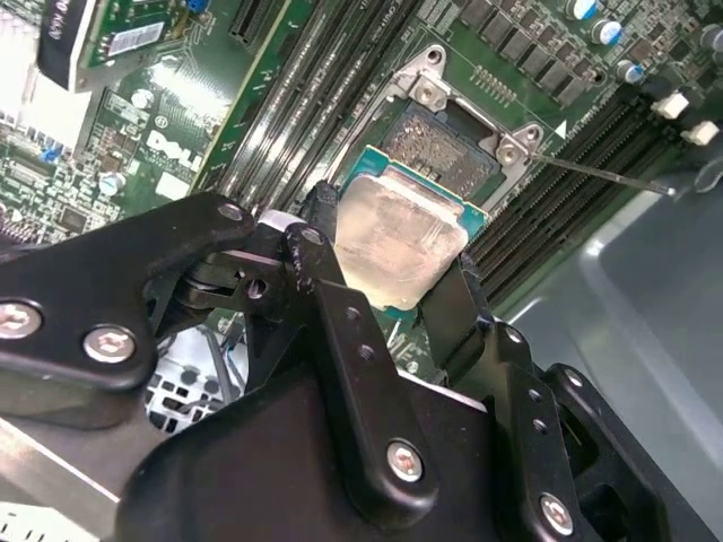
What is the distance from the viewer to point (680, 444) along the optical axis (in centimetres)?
14.8

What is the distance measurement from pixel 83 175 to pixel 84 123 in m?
0.032

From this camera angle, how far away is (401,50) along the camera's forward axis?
17.8cm

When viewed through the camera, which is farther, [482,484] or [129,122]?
[129,122]

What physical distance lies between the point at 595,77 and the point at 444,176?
7.2 cm

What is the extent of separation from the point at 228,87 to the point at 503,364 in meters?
0.156

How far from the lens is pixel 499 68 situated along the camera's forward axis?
181 millimetres

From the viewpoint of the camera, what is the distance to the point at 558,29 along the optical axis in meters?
0.173

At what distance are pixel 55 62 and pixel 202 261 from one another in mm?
75

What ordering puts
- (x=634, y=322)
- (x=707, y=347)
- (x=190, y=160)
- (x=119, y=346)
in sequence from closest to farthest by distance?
(x=119, y=346), (x=707, y=347), (x=634, y=322), (x=190, y=160)

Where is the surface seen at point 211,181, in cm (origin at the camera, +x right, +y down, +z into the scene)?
(-6.3, -3.8, 19.2)

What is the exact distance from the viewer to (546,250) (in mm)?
229

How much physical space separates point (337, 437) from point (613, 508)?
0.063 meters

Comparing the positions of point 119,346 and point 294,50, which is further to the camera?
point 294,50

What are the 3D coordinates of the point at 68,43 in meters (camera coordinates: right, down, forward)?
(-0.076, -0.059, 0.115)

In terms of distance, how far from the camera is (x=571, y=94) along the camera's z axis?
18.2cm

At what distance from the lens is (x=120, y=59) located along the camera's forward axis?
0.142 meters

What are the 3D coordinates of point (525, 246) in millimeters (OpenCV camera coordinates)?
(84, -11, 227)

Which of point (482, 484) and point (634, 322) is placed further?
point (634, 322)

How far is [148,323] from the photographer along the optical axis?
0.222 feet

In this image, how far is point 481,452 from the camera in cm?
8.1

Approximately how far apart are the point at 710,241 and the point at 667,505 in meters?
0.136

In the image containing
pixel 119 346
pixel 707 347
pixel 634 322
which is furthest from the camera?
pixel 634 322
